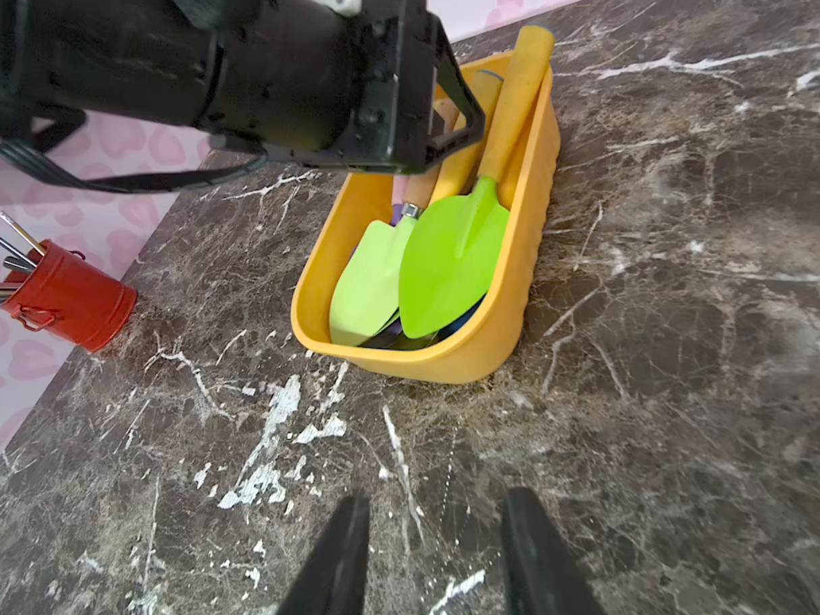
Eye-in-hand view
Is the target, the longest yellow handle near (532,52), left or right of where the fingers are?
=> Right.
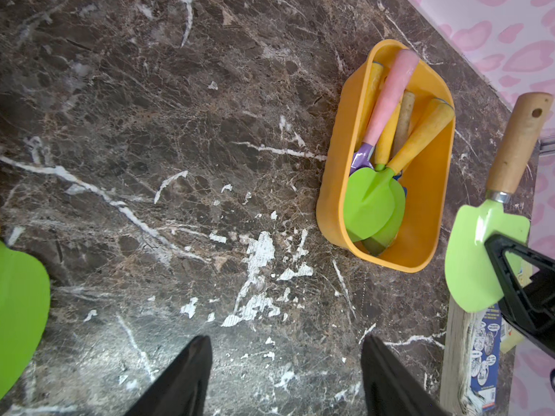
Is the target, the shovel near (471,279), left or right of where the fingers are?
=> Right.
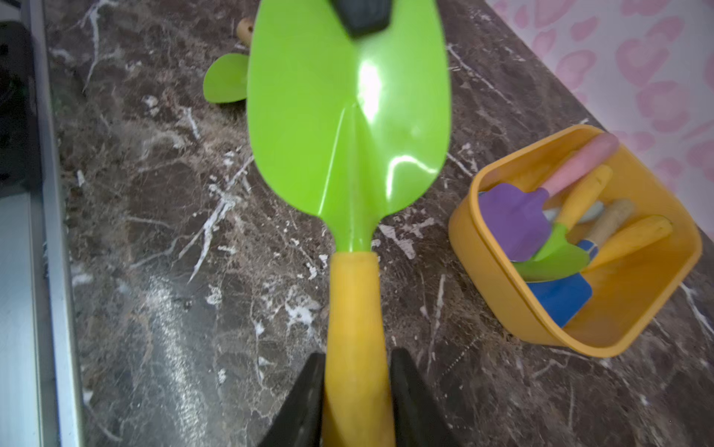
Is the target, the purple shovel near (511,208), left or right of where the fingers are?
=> Right.
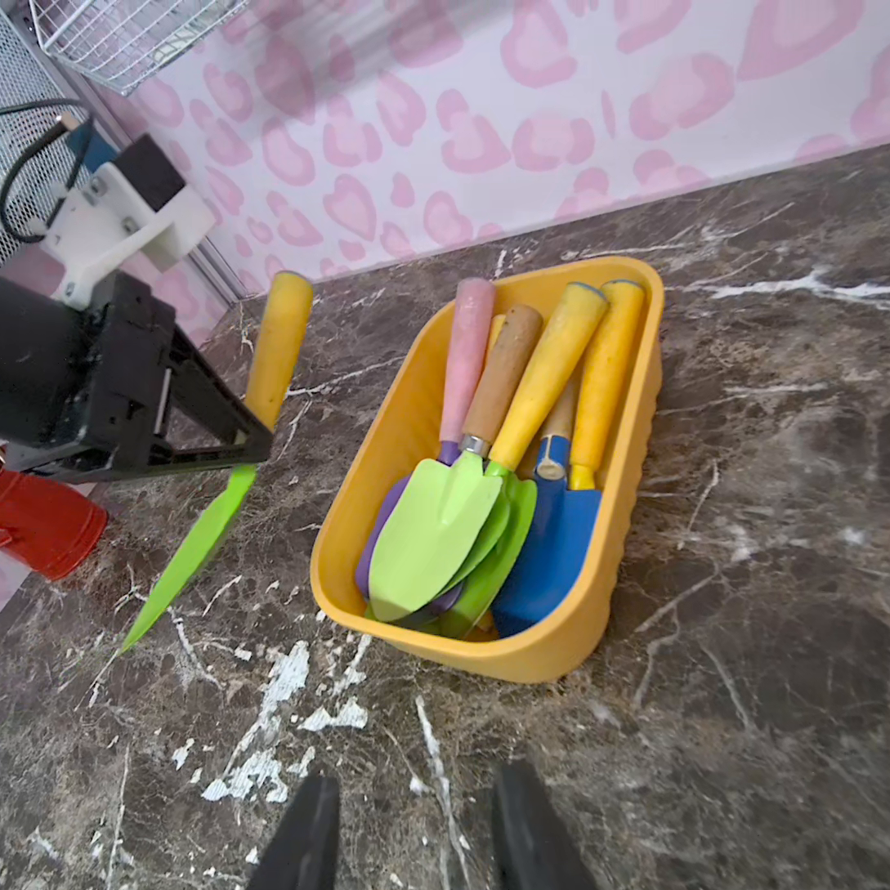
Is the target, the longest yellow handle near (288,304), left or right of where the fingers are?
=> Left.
